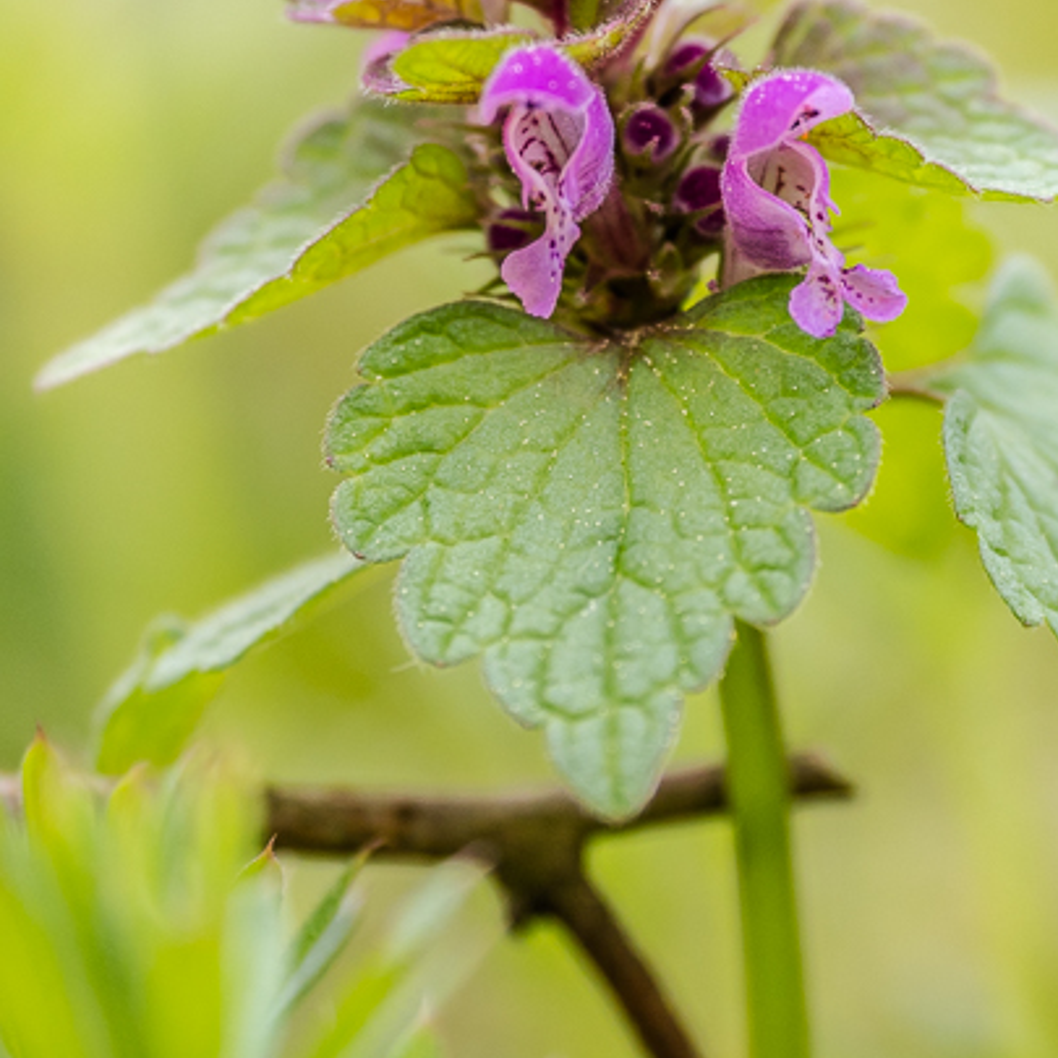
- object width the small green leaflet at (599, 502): 1.9 cm
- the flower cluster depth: 10.4 cm
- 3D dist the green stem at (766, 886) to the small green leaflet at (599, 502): 1.8 cm
